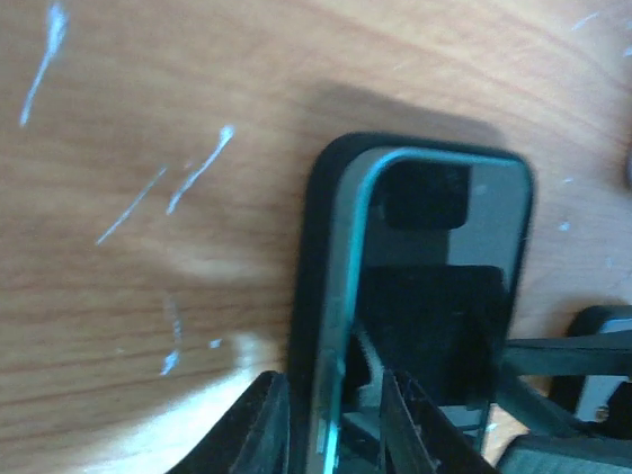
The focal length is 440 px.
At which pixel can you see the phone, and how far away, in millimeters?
[446,258], 111 millimeters

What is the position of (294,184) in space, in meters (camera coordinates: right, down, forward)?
(-0.005, -0.012, 0.099)

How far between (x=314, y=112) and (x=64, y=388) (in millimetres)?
74

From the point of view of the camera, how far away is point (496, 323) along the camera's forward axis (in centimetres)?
12.8

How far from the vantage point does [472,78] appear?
0.121m

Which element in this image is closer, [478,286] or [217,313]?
[217,313]

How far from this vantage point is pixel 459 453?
0.059 metres

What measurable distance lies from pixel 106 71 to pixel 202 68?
0.65 inches

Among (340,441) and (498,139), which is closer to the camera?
(340,441)

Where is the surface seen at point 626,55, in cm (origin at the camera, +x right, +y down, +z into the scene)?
(11.8, -6.9, 16.1)

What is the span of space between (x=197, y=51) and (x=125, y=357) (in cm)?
6.1

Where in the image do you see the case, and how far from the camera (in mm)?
[316, 248], 99 mm

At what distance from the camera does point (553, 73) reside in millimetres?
140

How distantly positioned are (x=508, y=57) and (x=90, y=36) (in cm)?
11.0

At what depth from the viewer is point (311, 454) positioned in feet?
0.346

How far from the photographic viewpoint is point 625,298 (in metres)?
0.214

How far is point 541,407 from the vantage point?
15.0cm

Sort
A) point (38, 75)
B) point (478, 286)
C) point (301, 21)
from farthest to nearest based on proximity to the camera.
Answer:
point (478, 286)
point (301, 21)
point (38, 75)

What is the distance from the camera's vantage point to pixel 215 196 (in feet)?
0.295
